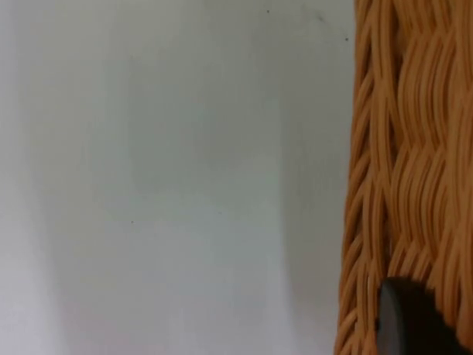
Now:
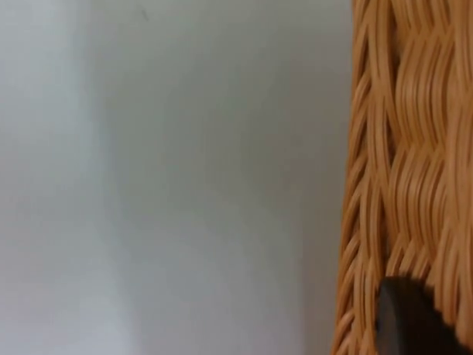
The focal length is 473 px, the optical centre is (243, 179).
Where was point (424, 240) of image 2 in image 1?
moved
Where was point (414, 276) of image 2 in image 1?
moved
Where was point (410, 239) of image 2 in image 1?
moved
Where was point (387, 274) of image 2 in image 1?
moved
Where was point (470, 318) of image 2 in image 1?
on the gripper
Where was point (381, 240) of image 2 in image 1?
moved
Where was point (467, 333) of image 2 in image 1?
on the gripper
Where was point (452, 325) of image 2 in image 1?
on the gripper
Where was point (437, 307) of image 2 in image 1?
on the gripper
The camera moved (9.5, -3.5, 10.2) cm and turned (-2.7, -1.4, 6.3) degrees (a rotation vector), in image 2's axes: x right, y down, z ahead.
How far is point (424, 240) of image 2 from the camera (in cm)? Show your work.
In image 1: it moved, so can't triangulate
Estimated depth ≈ 10.9 cm
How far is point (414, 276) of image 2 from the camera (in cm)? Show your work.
In image 1: it moved, so can't triangulate
Estimated depth ≈ 11.3 cm
